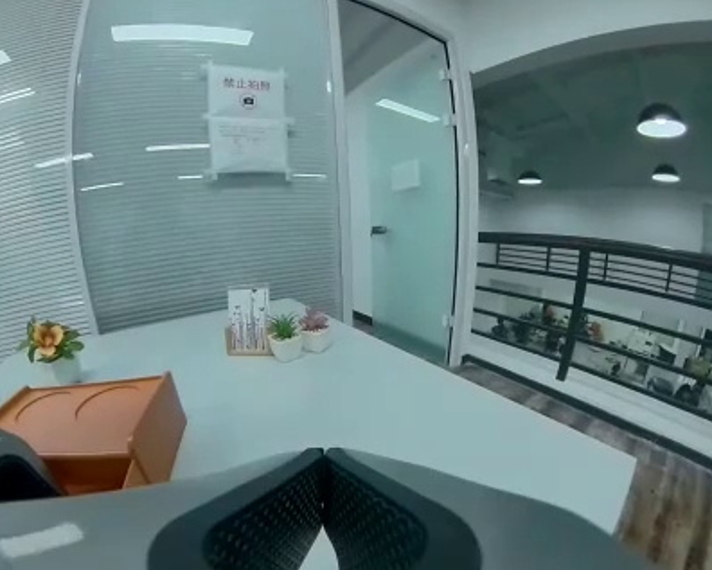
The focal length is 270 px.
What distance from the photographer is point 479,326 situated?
2.043 metres

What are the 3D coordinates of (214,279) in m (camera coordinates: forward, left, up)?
(0.990, 0.554, 0.031)

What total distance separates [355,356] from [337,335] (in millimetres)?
116

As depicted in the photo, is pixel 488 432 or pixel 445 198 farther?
pixel 445 198

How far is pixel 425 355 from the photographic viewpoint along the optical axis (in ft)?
6.825

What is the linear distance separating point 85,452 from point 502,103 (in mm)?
5359

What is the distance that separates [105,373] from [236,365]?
0.285 metres

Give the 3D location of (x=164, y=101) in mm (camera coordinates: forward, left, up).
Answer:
(783, 682, 709)

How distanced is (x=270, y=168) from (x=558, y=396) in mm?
1972

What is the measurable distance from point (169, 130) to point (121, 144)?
18.5 cm

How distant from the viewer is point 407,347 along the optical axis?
2233 mm

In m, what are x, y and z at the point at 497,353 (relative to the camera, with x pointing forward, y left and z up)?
(1.828, -1.025, -0.469)

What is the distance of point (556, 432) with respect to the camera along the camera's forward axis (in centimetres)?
25.7

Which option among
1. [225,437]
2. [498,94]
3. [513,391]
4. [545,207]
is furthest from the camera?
[545,207]

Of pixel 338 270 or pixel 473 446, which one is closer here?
pixel 473 446

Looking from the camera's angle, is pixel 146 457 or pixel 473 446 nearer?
pixel 146 457

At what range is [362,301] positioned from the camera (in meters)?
2.685

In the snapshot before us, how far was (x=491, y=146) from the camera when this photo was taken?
165.65 inches

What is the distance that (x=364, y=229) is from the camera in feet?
8.261

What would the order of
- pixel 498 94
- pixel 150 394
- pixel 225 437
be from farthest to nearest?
pixel 498 94 → pixel 225 437 → pixel 150 394

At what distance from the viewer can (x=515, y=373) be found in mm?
1611

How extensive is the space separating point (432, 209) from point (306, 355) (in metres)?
1.670

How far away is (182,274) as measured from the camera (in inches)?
36.19
